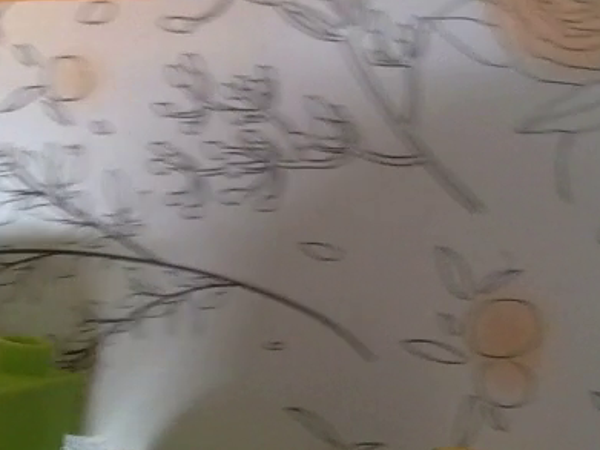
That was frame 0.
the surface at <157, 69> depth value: 113mm.
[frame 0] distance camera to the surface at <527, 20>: 106mm.
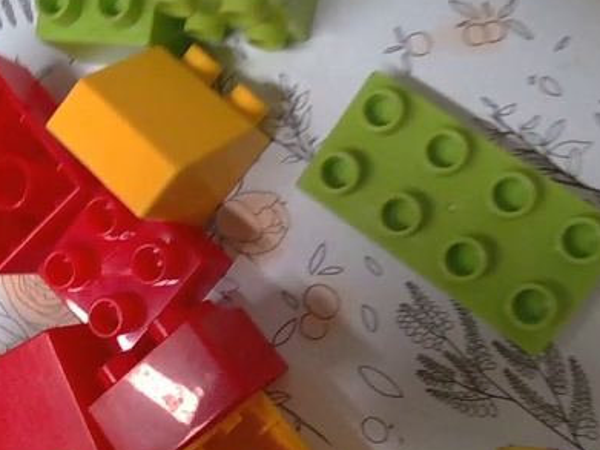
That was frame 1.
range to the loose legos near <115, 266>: 135mm.
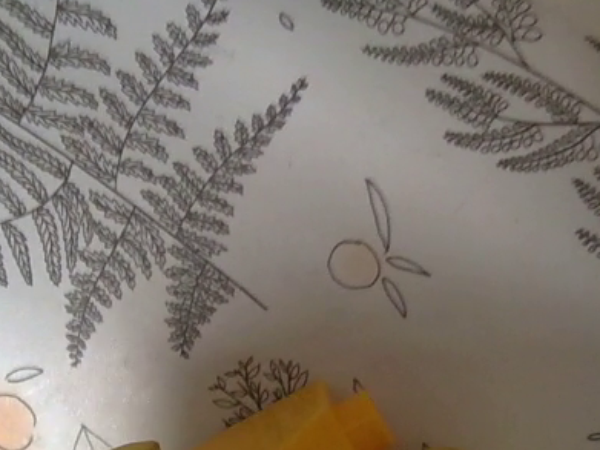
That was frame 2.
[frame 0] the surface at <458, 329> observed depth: 108mm.
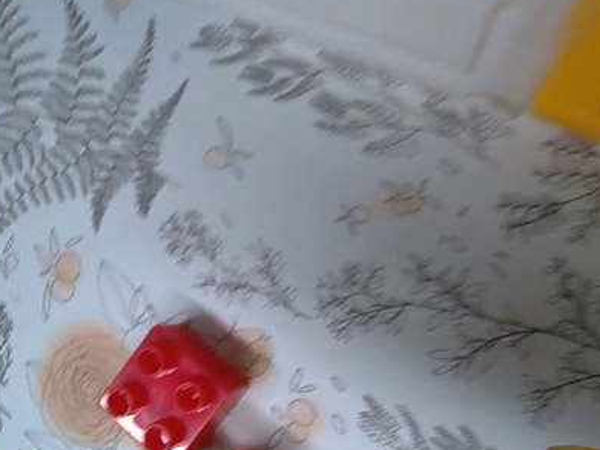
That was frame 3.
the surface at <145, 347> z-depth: 175mm.
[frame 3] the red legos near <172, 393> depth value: 172mm.
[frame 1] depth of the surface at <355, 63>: 145mm.
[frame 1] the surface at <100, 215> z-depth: 135mm.
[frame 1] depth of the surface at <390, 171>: 131mm.
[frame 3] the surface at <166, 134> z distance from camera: 209mm.
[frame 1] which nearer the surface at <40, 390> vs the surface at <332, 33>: The surface at <40, 390>.
